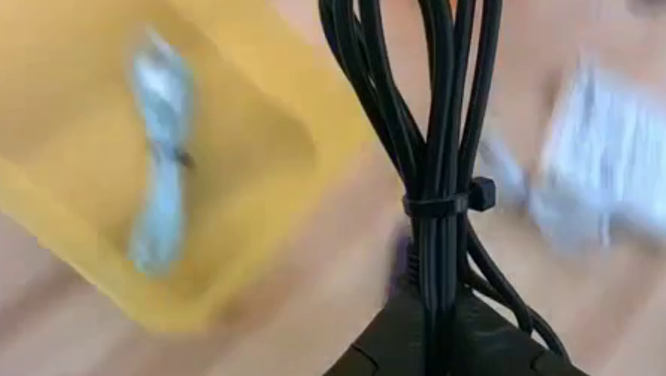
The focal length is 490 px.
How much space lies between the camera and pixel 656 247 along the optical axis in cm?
31.5

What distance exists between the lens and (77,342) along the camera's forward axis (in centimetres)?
24.1

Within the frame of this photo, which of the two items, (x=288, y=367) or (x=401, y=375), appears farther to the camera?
(x=288, y=367)

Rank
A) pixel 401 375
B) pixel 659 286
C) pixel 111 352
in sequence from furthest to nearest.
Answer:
1. pixel 659 286
2. pixel 111 352
3. pixel 401 375

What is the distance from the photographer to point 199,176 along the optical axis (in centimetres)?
26.3

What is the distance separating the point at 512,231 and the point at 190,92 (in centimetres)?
20.3

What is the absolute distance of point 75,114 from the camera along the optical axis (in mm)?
256

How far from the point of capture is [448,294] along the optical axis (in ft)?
0.301

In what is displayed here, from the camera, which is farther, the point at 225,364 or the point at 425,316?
the point at 225,364

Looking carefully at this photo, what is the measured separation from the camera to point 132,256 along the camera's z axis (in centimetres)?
25.0

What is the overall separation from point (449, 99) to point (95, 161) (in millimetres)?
214

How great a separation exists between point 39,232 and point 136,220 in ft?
0.139

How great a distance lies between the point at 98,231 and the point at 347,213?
125 millimetres

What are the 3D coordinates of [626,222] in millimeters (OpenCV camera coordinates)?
(203, 23, 313)

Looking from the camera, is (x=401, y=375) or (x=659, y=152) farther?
(x=659, y=152)

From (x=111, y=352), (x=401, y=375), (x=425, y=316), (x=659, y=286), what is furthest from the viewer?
(x=659, y=286)

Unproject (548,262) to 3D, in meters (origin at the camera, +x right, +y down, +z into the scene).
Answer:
(0.138, 0.048, 0.295)

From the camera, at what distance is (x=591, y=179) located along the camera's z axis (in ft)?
1.020

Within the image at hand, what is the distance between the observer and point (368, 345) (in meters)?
0.073

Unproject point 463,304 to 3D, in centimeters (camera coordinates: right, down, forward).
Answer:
(2.5, 2.2, 8.9)

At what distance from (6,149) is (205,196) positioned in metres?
0.091

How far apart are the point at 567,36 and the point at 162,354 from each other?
12.74 inches

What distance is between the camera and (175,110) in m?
0.262
